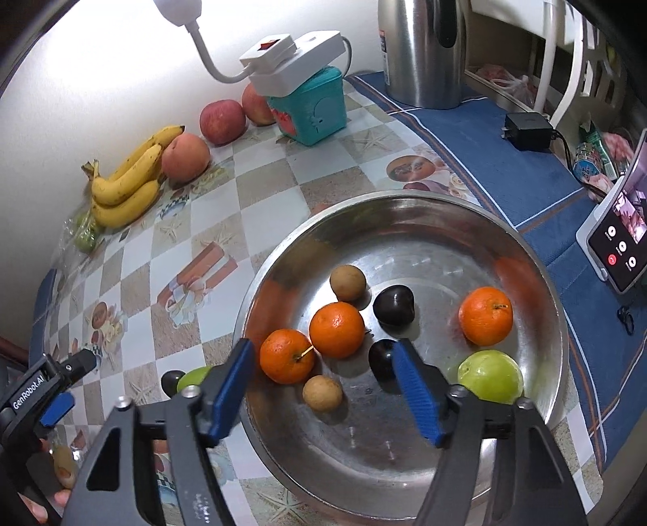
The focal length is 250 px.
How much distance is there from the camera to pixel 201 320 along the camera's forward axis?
0.675 ft

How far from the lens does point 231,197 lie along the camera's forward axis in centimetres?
25.9

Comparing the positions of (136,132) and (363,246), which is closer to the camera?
(363,246)

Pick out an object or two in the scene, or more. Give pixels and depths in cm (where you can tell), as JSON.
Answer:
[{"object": "charger", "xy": [528, 130]}, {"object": "teal box", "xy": [311, 109], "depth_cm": 22.7}, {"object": "phone", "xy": [621, 247]}, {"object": "green fruit", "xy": [490, 376], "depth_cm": 11.1}, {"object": "dark plum", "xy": [172, 380], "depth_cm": 16.8}, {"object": "steel bowl", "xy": [538, 291]}]

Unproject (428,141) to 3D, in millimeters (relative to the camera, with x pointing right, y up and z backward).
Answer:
(124, 160, -240)

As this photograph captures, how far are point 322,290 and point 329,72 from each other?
0.234 m

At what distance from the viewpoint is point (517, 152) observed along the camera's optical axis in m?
0.211

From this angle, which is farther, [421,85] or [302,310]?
[421,85]

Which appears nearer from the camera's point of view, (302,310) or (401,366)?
(401,366)

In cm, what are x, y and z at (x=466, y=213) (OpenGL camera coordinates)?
(11.0, 5.0, -16.1)

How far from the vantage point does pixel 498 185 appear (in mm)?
198

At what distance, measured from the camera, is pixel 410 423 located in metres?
0.140

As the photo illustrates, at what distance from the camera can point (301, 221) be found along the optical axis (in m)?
0.222

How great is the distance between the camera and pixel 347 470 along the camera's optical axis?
0.131 metres

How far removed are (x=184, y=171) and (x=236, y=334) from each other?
9.93 inches

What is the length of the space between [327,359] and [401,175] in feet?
0.607

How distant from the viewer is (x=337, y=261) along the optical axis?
0.636 ft

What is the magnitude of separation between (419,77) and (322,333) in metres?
0.349
